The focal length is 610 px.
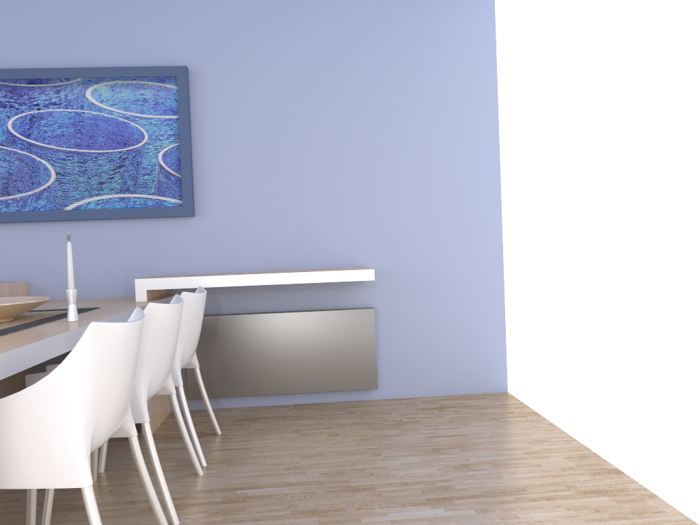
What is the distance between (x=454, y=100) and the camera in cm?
383

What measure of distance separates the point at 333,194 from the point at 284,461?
1695 mm

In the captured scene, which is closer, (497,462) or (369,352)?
(497,462)

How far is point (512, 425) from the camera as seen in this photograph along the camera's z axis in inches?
125

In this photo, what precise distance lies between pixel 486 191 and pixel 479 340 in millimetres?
952

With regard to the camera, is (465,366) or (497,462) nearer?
(497,462)

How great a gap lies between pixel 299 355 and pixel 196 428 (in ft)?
2.43

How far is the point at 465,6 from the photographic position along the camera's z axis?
3.83 m

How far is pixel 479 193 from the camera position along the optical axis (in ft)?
12.7

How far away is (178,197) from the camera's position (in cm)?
365

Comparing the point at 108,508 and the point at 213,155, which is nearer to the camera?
the point at 108,508

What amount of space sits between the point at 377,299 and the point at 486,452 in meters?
1.30

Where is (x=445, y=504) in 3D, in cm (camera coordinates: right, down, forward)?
(35, 89, 224)

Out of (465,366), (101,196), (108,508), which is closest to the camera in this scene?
(108,508)

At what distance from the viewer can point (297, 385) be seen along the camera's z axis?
12.2 ft

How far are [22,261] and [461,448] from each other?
2771 millimetres

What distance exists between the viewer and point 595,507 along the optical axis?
85.2 inches

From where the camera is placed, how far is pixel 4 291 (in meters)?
3.39

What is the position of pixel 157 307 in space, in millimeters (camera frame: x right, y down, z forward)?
(-700, 165, 2204)

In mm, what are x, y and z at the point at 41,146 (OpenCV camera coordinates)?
(-1826, -685, 3586)

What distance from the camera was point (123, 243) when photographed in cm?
370

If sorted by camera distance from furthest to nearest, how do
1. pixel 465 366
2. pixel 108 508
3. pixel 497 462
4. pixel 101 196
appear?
1. pixel 465 366
2. pixel 101 196
3. pixel 497 462
4. pixel 108 508

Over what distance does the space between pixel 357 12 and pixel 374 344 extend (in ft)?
6.78
